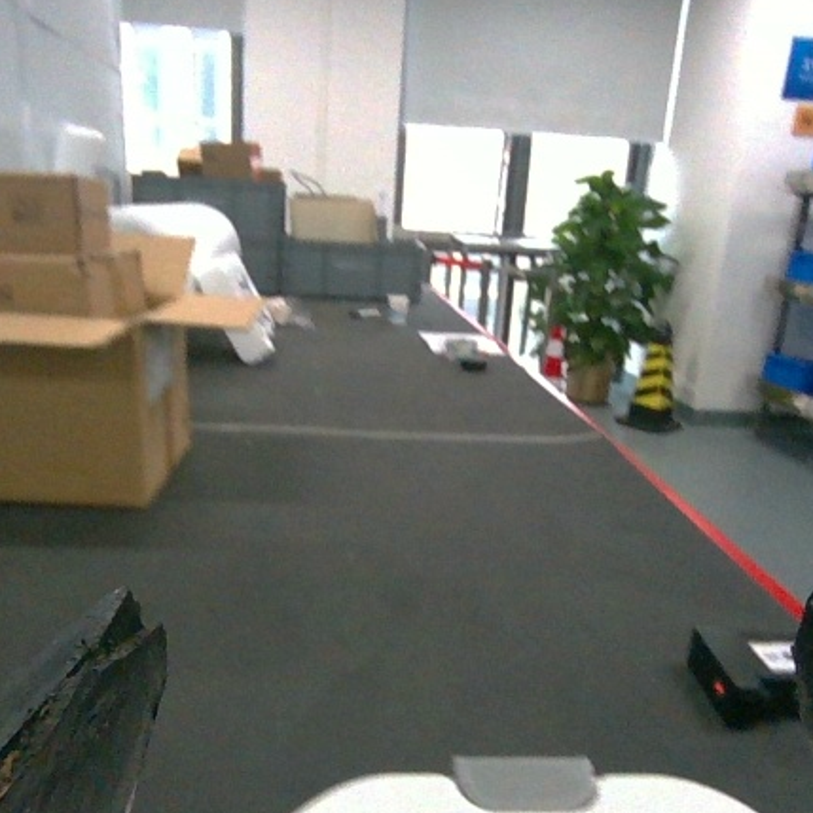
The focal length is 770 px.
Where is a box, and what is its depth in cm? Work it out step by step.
Location: (33, 213)
Endpoints: (43, 173), (43, 252)
Span in the image = 252 - 173 = 79 px
Actual span: about 9.7 cm
Distance from the camera = focal length * actual span / span in the image = 770 * 9.7 / 79 = 94.5 cm
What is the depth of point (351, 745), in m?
0.61
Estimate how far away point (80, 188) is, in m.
0.96
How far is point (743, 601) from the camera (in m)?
0.88
